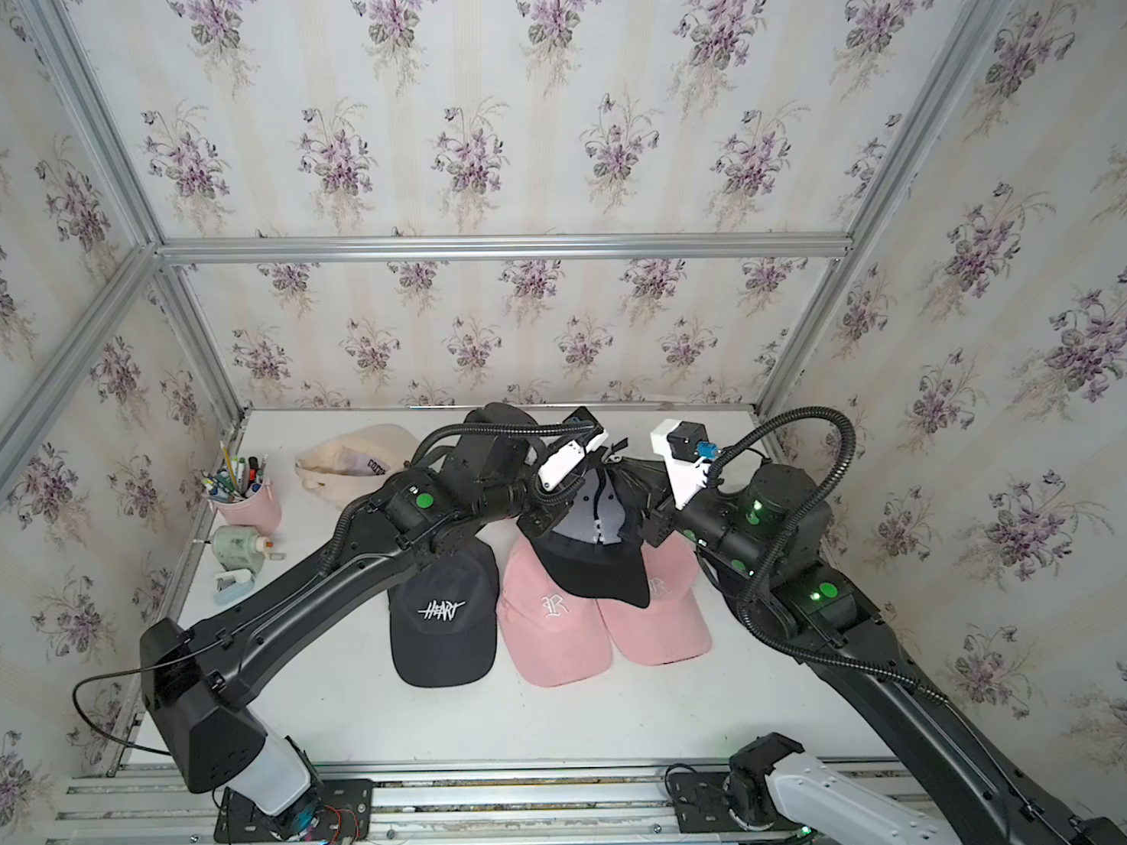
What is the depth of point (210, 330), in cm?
110.8
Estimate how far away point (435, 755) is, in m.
0.80
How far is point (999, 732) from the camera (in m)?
0.74
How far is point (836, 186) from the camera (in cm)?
92.0
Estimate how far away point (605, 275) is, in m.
1.06
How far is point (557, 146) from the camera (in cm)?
88.2
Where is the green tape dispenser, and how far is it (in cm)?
(237, 547), 92.5 cm
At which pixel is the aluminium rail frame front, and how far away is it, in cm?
(502, 828), 74.2 cm
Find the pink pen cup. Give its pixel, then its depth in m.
(238, 489), 0.991 m
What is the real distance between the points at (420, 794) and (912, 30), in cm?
124.5
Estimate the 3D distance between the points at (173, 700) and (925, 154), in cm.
119.6
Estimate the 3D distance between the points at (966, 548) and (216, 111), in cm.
125.5
